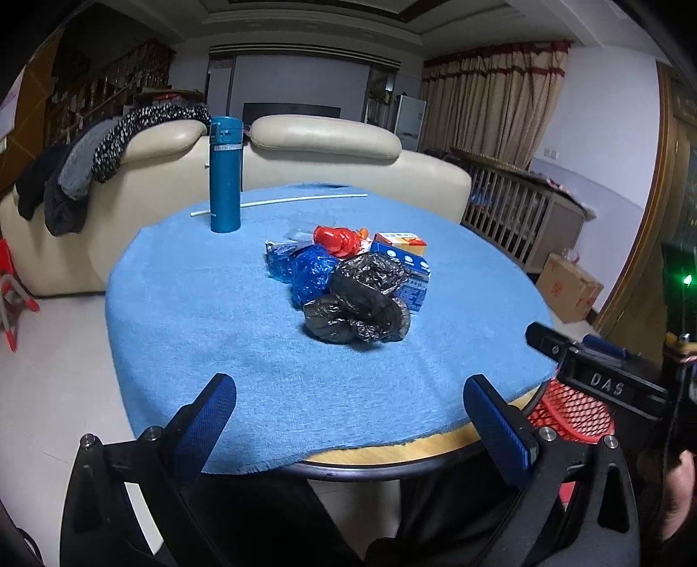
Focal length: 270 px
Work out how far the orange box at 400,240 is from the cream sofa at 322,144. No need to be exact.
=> Approximately 54 cm
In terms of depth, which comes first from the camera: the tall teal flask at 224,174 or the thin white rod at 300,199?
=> The tall teal flask
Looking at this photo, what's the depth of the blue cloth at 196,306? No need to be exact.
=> Approximately 28 cm
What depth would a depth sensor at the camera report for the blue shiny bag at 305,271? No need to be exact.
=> Approximately 29 cm
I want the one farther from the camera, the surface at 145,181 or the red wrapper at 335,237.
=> The surface at 145,181
